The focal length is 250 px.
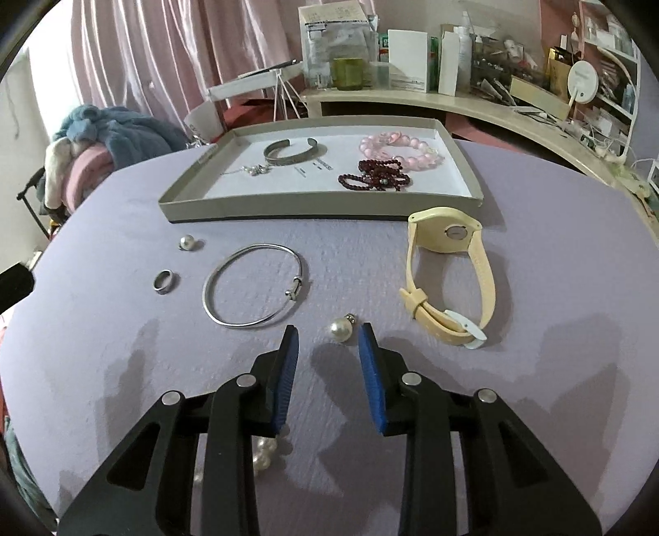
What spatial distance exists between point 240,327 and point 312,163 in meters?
0.194

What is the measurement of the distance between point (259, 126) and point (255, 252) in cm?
23.7

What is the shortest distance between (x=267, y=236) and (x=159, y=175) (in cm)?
30.4

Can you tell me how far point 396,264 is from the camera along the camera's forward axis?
6.48 inches

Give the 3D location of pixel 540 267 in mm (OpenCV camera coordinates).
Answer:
(164, 0, 146)

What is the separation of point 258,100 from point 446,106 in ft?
2.066

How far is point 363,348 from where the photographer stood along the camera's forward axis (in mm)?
108

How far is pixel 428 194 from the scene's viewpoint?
165 millimetres

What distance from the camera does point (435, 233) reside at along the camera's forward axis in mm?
148

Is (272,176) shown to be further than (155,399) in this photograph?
Yes

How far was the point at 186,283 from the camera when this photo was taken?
17.4 cm

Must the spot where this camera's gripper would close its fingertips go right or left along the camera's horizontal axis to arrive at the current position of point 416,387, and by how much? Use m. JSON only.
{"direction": "right", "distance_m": 0.027}

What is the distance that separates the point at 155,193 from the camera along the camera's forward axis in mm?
290

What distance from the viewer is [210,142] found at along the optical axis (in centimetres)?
58.1

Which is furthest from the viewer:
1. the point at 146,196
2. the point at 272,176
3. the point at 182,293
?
the point at 146,196

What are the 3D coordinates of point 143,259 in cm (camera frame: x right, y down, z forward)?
(-18.2, -0.9, 20.2)

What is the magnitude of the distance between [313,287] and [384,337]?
0.054 m

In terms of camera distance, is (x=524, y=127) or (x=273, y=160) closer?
(x=273, y=160)

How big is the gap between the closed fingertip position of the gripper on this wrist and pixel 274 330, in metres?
0.036

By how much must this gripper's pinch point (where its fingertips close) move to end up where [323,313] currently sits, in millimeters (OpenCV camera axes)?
(-4, -10, 18)

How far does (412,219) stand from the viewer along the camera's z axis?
0.477 ft

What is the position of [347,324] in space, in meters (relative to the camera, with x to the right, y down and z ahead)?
(0.010, 0.030, 0.135)

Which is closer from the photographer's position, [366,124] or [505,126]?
[366,124]

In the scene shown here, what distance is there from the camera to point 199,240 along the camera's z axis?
0.205 meters

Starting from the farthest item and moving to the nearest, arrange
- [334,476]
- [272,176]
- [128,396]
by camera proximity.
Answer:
[272,176], [128,396], [334,476]

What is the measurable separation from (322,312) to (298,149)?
0.760 ft

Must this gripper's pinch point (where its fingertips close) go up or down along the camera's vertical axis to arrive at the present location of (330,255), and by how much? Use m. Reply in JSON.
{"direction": "up", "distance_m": 0.045}
